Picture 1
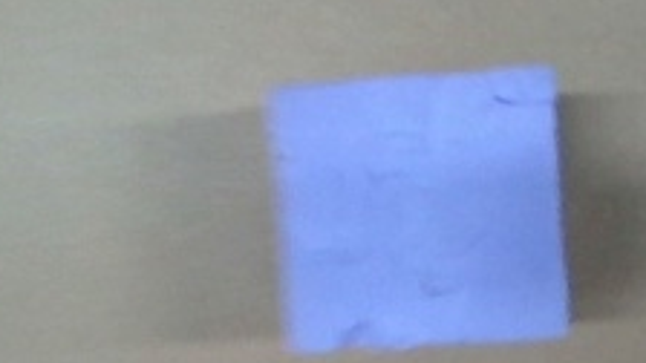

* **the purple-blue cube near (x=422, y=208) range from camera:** 24.1 cm
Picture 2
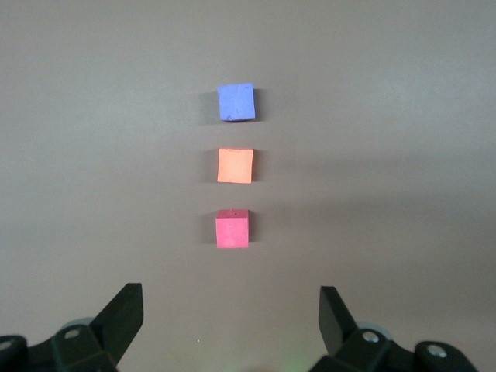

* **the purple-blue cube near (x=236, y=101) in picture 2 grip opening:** 6.2 cm
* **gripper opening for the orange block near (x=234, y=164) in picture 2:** 6.2 cm
